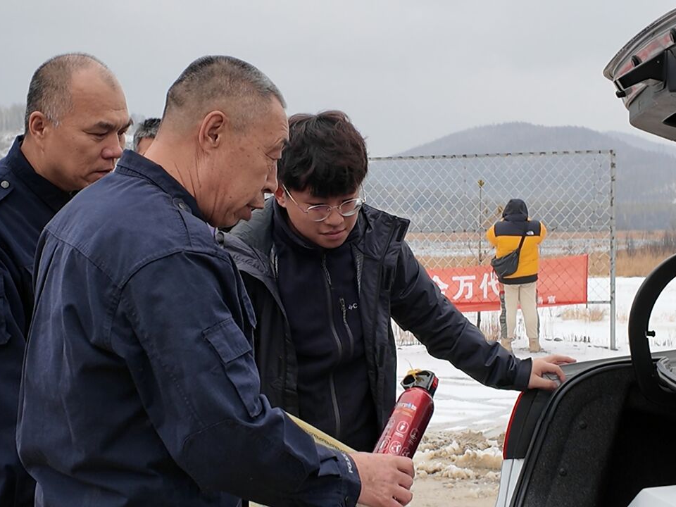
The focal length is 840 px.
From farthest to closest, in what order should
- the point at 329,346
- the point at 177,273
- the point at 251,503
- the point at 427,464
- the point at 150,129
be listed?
the point at 427,464 → the point at 150,129 → the point at 329,346 → the point at 251,503 → the point at 177,273

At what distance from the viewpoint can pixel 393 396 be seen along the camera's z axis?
2.67m

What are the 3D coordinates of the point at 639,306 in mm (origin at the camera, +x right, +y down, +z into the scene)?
(754, 133, 2111)

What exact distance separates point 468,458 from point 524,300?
13.5ft

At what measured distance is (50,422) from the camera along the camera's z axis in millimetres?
1596

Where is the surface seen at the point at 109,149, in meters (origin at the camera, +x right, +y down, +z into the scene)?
(-0.68, -0.31, 2.50)

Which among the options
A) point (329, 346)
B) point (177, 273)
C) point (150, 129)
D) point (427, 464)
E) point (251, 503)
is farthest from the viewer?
point (427, 464)

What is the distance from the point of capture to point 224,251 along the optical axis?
161 cm

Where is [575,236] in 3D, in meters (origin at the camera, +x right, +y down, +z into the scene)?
(3.84, -0.28, 13.62)

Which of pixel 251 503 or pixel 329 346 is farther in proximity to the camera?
pixel 329 346

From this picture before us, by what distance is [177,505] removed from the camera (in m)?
1.60

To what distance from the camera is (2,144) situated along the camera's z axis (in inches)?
1498

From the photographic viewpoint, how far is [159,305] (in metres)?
1.48

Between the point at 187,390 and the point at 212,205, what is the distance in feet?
1.44

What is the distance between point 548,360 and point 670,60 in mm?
1066

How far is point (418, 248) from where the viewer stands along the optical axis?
12.9 m

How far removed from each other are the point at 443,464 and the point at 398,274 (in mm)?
3044

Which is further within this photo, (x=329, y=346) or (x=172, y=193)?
(x=329, y=346)

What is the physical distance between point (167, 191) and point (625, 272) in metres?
18.4

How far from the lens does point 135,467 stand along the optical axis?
1563 mm

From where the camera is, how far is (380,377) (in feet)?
8.47

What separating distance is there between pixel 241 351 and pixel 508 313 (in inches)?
321

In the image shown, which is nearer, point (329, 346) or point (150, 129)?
point (329, 346)
